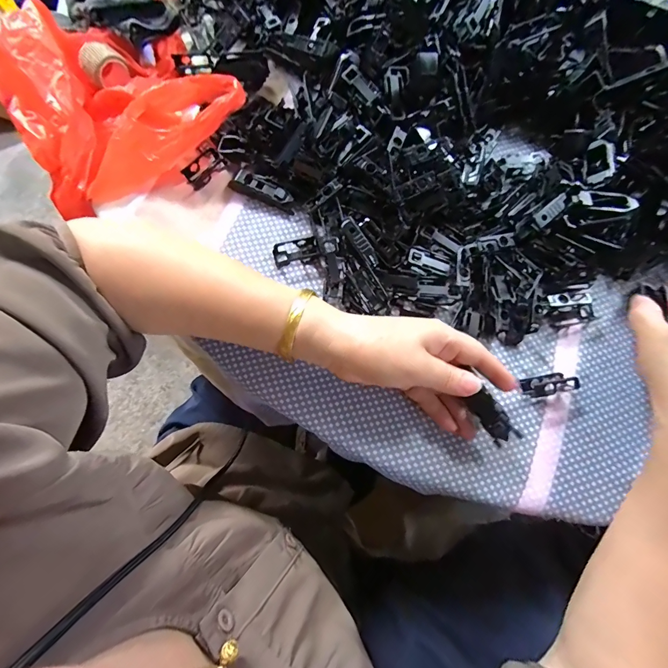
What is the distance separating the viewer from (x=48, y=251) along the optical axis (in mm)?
210

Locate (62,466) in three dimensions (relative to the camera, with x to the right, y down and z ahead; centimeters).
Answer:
(-13.1, 6.4, 16.7)

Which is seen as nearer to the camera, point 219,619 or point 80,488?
point 80,488

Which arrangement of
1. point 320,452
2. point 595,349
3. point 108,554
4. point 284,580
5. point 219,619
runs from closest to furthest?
1. point 108,554
2. point 219,619
3. point 284,580
4. point 595,349
5. point 320,452

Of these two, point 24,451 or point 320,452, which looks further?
point 320,452

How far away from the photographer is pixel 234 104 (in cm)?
29.8

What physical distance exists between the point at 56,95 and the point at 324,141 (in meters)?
0.234

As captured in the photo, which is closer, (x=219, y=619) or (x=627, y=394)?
(x=219, y=619)

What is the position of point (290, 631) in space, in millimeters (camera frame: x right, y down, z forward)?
(-30, 206, 241)

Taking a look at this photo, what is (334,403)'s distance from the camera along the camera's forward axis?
0.277m

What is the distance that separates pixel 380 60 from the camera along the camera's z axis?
308 millimetres

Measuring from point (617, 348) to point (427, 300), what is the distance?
0.169 metres

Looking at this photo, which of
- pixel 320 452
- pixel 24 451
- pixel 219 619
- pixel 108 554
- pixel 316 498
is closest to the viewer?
pixel 24 451

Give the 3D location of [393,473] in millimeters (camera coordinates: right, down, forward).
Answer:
(46, 108, 267)

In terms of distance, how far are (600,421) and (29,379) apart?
392mm

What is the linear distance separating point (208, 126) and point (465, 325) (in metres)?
0.277

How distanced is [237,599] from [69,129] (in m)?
0.405

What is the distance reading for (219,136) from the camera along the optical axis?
0.321 metres

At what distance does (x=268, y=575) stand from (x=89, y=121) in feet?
1.403

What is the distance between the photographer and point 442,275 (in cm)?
29.8

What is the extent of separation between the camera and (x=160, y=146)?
29.9cm

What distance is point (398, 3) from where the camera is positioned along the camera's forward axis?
30.3 cm

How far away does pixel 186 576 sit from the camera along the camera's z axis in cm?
22.0
